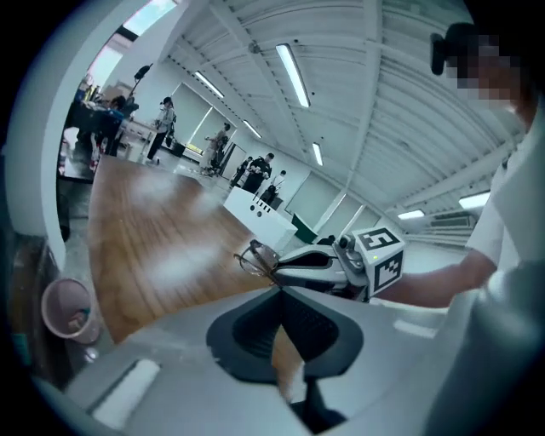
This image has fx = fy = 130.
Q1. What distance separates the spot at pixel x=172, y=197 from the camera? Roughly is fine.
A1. Around 43 centimeters

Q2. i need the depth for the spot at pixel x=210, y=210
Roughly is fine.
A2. Around 56 centimeters

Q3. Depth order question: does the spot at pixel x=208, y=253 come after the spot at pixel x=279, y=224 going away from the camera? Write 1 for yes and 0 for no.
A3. 0

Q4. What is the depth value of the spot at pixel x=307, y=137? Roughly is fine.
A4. Around 336 centimeters

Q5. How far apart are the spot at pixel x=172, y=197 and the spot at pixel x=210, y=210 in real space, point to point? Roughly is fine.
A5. Around 18 centimeters

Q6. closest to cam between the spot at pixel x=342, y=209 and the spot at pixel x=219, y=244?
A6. The spot at pixel x=219, y=244

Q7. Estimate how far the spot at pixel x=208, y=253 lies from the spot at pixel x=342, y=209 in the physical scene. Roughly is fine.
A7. Around 464 centimeters

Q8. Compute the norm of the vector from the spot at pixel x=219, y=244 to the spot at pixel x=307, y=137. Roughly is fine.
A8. Around 406 centimeters

